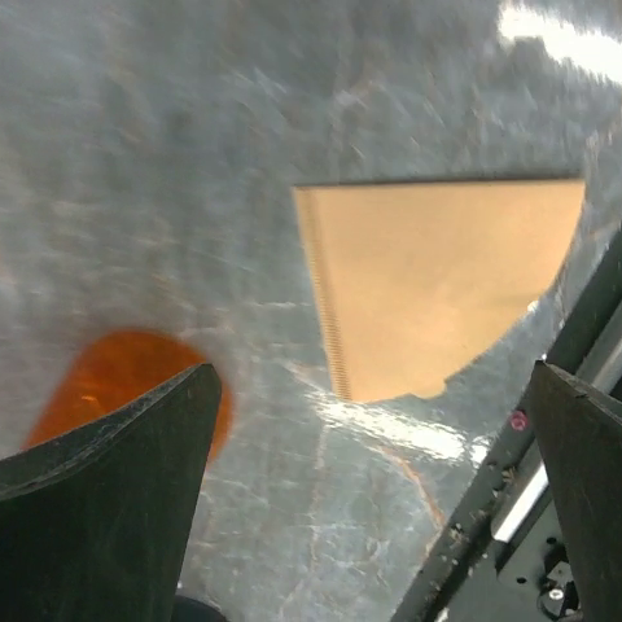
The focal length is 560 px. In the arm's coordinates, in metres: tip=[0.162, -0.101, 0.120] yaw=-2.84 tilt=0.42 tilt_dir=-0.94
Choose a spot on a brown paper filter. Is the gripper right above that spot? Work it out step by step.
Brown paper filter: at (433, 255)
Going straight down, the gripper lands at: (409, 238)
Gap right in the image ~ 0.011 m
Gap up in the image ~ -0.008 m
Image right, in the arm's axes = (cos(yaw), sin(yaw)) = (cos(-2.84), sin(-2.84)) = (-0.955, -0.297)
Image up, in the arm's axes = (-sin(yaw), cos(yaw)) = (0.297, -0.955)
Move = gap right * image right + gap up * image up = 0.011 * (-0.955, -0.297) + (-0.008) * (0.297, -0.955) = (-0.013, 0.004) m
New position = tip + move = (0.162, -0.101) + (-0.013, 0.004) = (0.149, -0.097) m
Distance to move = sqrt((-0.013)**2 + 0.004**2) = 0.014 m
Lined up (within 0.02 m)? 0.014 < 0.02, so yes
